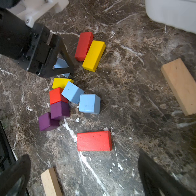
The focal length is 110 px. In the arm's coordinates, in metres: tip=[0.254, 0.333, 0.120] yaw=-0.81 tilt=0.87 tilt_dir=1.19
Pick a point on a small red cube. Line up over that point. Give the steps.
Small red cube: pixel (56, 96)
Going straight down, the gripper lands at: (110, 148)
Gap right in the image: about -0.103 m
Gap up in the image: about 0.091 m
Image right, in the arm's axes = (cos(yaw), sin(yaw)) = (cos(-0.81), sin(-0.81)) = (0.689, -0.724)
Image up, in the arm's axes = (-sin(yaw), cos(yaw)) = (0.724, 0.689)
Move = gap right * image right + gap up * image up = -0.103 * (0.689, -0.724) + 0.091 * (0.724, 0.689) = (-0.005, 0.137) m
Target = tip + move = (0.254, 0.333) + (-0.005, 0.137) = (0.249, 0.470) m
Distance to move = sqrt((-0.005)^2 + 0.137^2) = 0.137 m
Lined up before the move (within 0.02 m)? 0.137 >= 0.02, so no
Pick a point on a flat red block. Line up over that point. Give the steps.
Flat red block: pixel (93, 141)
Going straight down, the gripper lands at: (110, 148)
Gap right in the image: about -0.027 m
Gap up in the image: about 0.009 m
Image right, in the arm's axes = (cos(yaw), sin(yaw)) = (cos(-0.81), sin(-0.81)) = (0.689, -0.724)
Image up, in the arm's axes = (-sin(yaw), cos(yaw)) = (0.724, 0.689)
Move = gap right * image right + gap up * image up = -0.027 * (0.689, -0.724) + 0.009 * (0.724, 0.689) = (-0.012, 0.026) m
Target = tip + move = (0.254, 0.333) + (-0.012, 0.026) = (0.242, 0.359) m
Distance to move = sqrt((-0.012)^2 + 0.026^2) = 0.029 m
Lined up before the move (within 0.02 m)? 0.029 >= 0.02, so no
